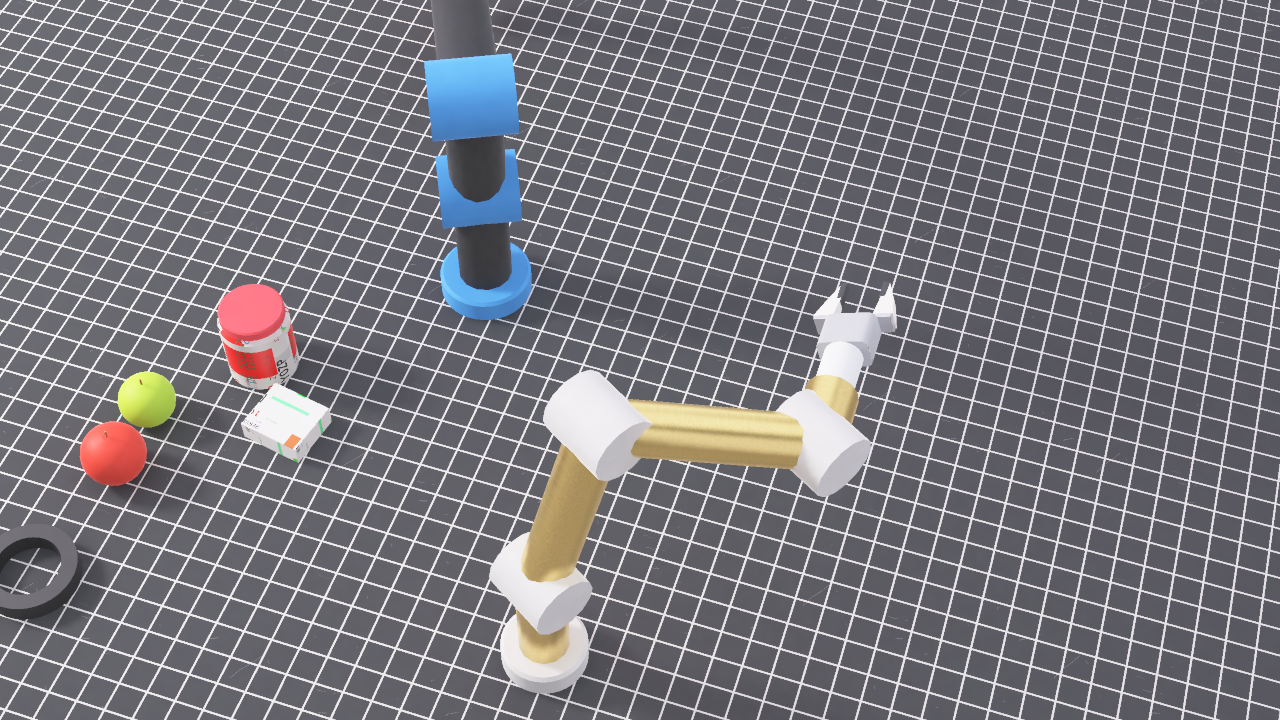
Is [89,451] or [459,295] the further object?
[459,295]

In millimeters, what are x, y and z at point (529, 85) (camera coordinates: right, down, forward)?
(-158, -393, 2557)

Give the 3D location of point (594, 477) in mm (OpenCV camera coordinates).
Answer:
(-44, 115, 1748)

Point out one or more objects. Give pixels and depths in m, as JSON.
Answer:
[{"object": "jar", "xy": [257, 336], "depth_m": 2.143}]

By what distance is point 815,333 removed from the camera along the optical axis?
2292 millimetres

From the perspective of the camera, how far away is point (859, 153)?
2.485 m

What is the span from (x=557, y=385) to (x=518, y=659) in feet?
1.322

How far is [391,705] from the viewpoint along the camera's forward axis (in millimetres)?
1970

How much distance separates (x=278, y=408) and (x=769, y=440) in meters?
0.707

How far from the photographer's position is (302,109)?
252.3 centimetres

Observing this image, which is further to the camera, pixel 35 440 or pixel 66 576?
pixel 35 440

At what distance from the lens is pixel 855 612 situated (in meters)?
2.048

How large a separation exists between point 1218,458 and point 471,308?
94.5 centimetres

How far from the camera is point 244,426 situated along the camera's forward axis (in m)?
2.163

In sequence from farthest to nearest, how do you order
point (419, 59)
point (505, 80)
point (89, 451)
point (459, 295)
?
point (419, 59) → point (459, 295) → point (89, 451) → point (505, 80)

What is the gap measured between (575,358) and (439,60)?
46.1cm

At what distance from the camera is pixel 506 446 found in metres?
2.180

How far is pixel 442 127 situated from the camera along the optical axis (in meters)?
1.956
